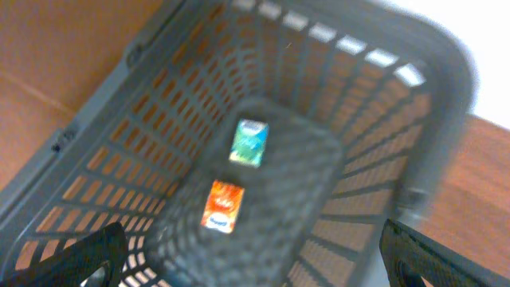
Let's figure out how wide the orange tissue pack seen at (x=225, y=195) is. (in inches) 2 inches
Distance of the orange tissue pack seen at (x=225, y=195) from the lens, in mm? 425 millimeters
